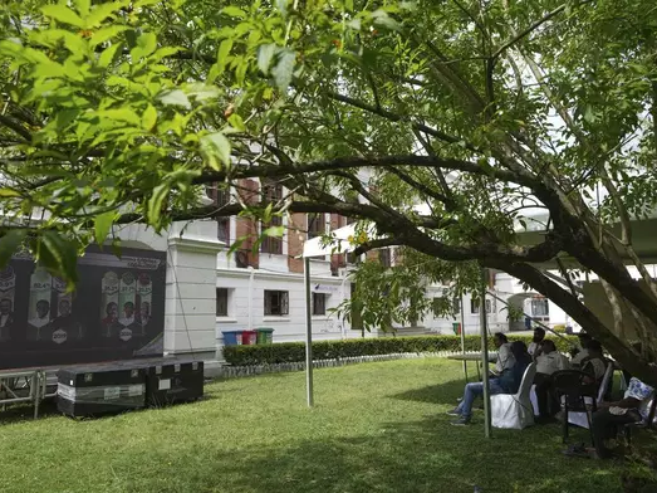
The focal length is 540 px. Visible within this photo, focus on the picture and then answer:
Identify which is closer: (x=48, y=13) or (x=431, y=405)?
(x=48, y=13)

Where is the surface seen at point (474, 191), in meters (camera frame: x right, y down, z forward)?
(1.57, -0.59, 5.86)

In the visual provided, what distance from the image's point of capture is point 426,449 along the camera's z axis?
655 cm

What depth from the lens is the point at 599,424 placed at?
6.05 metres

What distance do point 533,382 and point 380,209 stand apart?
5.90 m

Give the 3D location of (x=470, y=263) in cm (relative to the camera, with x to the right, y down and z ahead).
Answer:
(178, 21, 684)

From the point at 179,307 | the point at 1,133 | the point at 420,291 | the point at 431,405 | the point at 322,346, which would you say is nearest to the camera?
the point at 1,133

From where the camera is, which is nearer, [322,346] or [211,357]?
[211,357]

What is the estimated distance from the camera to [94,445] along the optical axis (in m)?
6.89

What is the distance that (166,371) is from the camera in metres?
9.90

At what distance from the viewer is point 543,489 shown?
5.13 m

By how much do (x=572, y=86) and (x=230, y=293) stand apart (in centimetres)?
1810

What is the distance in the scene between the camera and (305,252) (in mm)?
9751

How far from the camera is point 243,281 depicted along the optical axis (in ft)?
68.3

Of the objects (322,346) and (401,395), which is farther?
(322,346)

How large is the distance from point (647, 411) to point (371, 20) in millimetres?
5878

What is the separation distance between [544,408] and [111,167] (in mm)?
8091

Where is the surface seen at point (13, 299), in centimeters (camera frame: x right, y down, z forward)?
(-538, 91, 909)

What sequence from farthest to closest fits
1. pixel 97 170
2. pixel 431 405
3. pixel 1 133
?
pixel 431 405, pixel 1 133, pixel 97 170

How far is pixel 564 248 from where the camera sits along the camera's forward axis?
3809 mm

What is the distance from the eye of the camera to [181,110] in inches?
77.7

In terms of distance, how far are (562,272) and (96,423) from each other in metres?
7.09

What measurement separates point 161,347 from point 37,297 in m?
2.71
